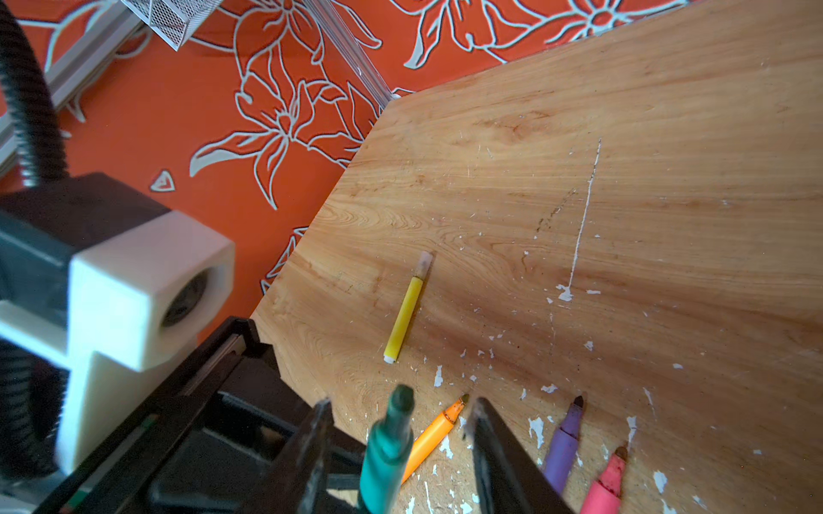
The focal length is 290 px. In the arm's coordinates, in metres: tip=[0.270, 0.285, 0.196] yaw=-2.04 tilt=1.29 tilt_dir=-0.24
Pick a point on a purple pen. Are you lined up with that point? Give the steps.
Purple pen: pixel (561, 452)
Going straight down, the gripper lands at: (398, 413)
Offset right in the image ≈ 0.011 m
Offset up in the image ≈ 0.009 m (as if seen from straight overhead; perspective puts the point's pixel below the landing spot)
Image right, in the arm's axes = (cos(yaw), sin(yaw)) = (cos(-2.04), sin(-2.04)) = (-0.452, -0.892)
Image up, in the arm's axes = (-sin(yaw), cos(yaw)) = (0.892, -0.452)
Move = offset right × image right + offset up × image up = 0.011 × (-0.452, -0.892) + 0.009 × (0.892, -0.452) = (0.003, -0.014) m
Goal = tip + move = (0.270, 0.285) + (0.003, -0.014) = (0.273, 0.271) m
Distance to move = √(0.003² + (-0.014)²) = 0.014 m
Lined up (within 0.02 m)? 0.014 < 0.02, so yes
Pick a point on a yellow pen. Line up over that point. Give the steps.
Yellow pen: pixel (404, 316)
Going straight down, the gripper lands at: (398, 413)
Offset right in the image ≈ -0.118 m (as if seen from straight overhead; perspective puts the point's pixel right of the landing spot)
Offset up in the image ≈ 0.150 m
Image right, in the arm's axes = (cos(yaw), sin(yaw)) = (cos(-2.04), sin(-2.04)) = (-0.452, -0.892)
Image up, in the arm's axes = (-sin(yaw), cos(yaw)) = (0.892, -0.452)
Move = offset right × image right + offset up × image up = -0.118 × (-0.452, -0.892) + 0.150 × (0.892, -0.452) = (0.187, 0.037) m
Goal = tip + move = (0.270, 0.285) + (0.187, 0.037) = (0.457, 0.322) m
Distance to move = √(0.187² + 0.037²) = 0.191 m
Lined up before the move (within 0.02 m)? 0.191 ≥ 0.02, so no
